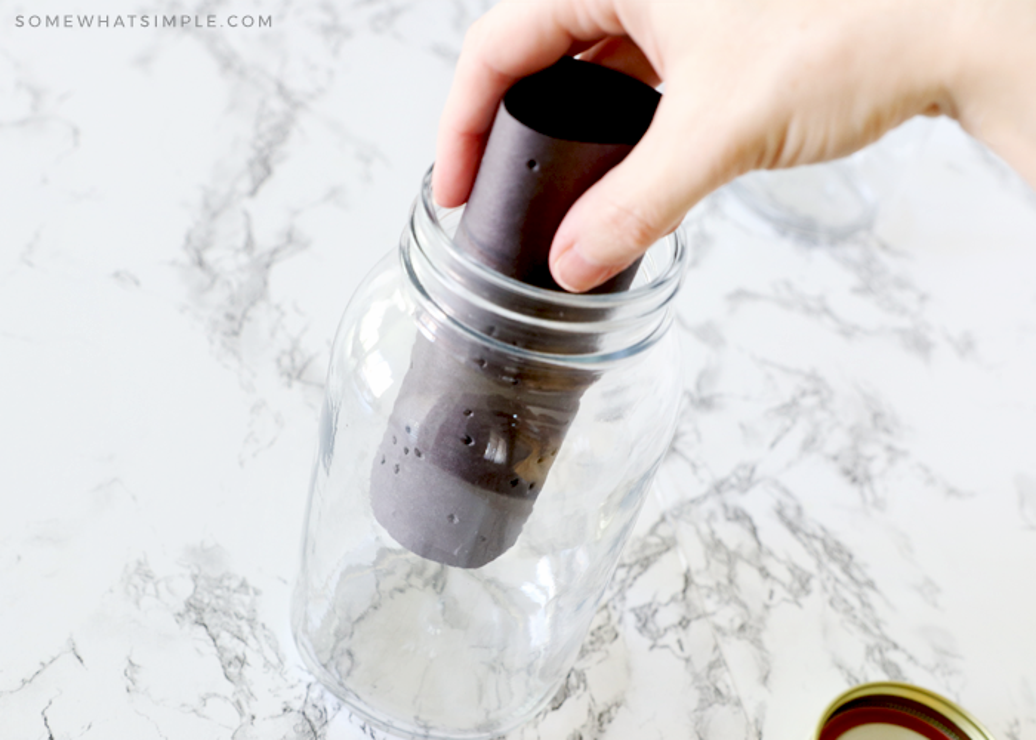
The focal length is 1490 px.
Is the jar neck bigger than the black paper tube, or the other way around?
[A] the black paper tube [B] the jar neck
A
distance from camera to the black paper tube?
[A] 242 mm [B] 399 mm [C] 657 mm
B
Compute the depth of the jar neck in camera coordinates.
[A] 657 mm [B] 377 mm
B
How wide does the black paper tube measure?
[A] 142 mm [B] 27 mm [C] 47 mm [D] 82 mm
C
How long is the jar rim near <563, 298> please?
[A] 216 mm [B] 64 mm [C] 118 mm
B
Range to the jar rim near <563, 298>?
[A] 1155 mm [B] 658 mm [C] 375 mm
C
